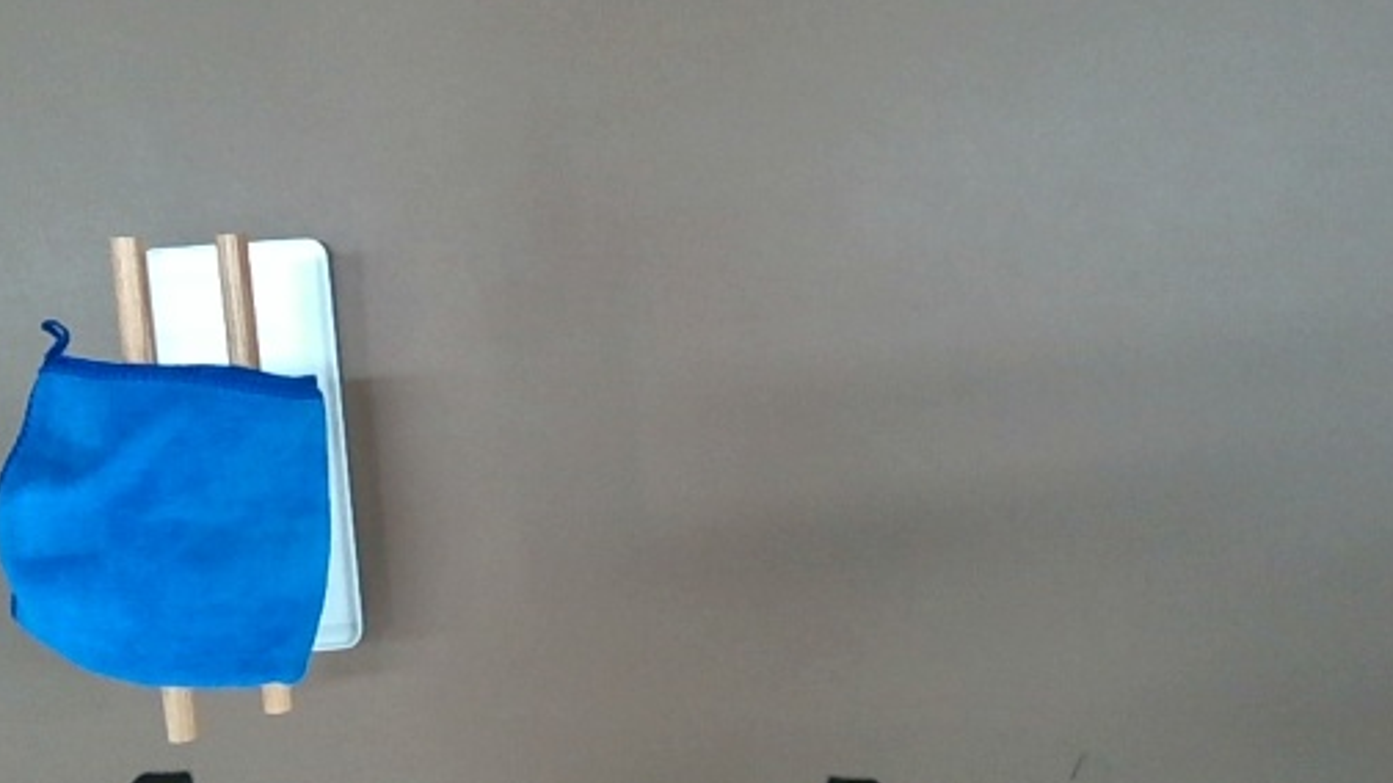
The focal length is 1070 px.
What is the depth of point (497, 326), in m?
0.632
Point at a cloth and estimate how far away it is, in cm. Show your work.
Location: (161, 503)
Edge pixels: (131, 679), (197, 369)
Span in the image = √((197 − 131)² + (679 − 369)²) = 317 px
Real span ≈ 14.7 cm
Depth = focal length × real span / span in the image = 1070 × 14.7 / 317 = 49.6 cm
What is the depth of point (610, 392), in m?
0.641
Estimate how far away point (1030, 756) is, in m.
0.685
